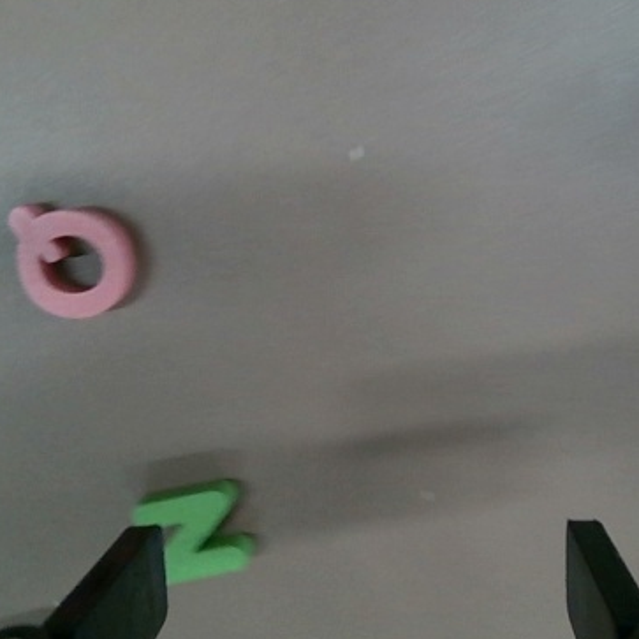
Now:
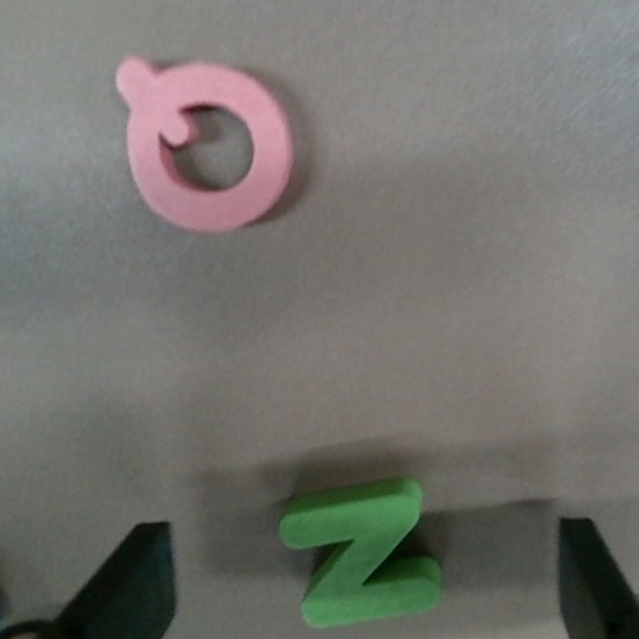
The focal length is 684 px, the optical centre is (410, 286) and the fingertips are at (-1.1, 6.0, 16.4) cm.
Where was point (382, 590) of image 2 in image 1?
[208, 556]
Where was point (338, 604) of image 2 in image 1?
[179, 567]
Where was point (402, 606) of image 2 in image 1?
[222, 566]
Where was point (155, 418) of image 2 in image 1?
[45, 441]
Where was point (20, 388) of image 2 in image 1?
out of view
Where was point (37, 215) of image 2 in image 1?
out of view
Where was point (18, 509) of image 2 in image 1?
out of view
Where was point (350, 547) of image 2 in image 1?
[184, 527]
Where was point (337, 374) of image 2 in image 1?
[173, 408]
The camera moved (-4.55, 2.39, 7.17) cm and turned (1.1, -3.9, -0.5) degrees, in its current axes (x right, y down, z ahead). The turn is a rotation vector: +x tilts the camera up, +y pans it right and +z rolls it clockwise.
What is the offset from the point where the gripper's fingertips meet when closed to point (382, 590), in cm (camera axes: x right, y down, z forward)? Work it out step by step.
Same point in image 1: (208, 556)
Lens distortion: small
With the camera's turn undone = (208, 556) rotated by (-1.1, 3.9, 0.5) degrees = (254, 565)
Parallax in x = 254 − 382 = -128 px
Pixels from centre = 254 − 410 = -156 px
Depth = (focal length × move right − pixels from centre × move ahead) ÷ parallax = (684 × (-4.55) − (-156) × 7.17) ÷ (-128) = (-3112.2 − (-1118.52)) ÷ (-128) = -1993.68 ÷ (-128) = 15.6 cm
Right of the camera = (x − centre x) × depth ÷ focal length = (382 − 410) × 15.6 ÷ 684 = -0.6 cm
Down from the camera = (y − centre y) × depth ÷ focal length = (590 − 286) × 15.6 ÷ 684 = 6.9 cm
Offset = (right, down, depth) − fingertips = (-0.6, 6.9, 15.6) − (-1.1, 6.0, 16.4) = (0.5, 0.9, -0.8) cm
Would the fingertips close on that exact spot? yes
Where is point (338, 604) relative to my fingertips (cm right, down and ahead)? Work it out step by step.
Same point in image 1: (179, 567)
Lens distortion: small
With the camera's turn undone = (179, 567) rotated by (-1.1, 3.9, 0.5) degrees = (226, 575)
Parallax in x = 226 − 338 = -112 px
Pixels from centre = 226 − 410 = -184 px
Depth = (focal length × move right − pixels from centre × move ahead) ÷ parallax = (684 × (-4.55) − (-184) × 7.17) ÷ (-112) = (-3112.2 − (-1319.28)) ÷ (-112) = -1792.92 ÷ (-112) = 16.0 cm
Right of the camera = (x − centre x) × depth ÷ focal length = (338 − 410) × 16.0 ÷ 684 = -1.7 cm
Down from the camera = (y − centre y) × depth ÷ focal length = (604 − 286) × 16.0 ÷ 684 = 7.4 cm
Offset = (right, down, depth) − fingertips = (-1.7, 7.4, 16.0) − (-1.1, 6.0, 16.4) = (-0.6, 1.4, -0.4) cm
Would the fingertips close on that exact spot? maybe
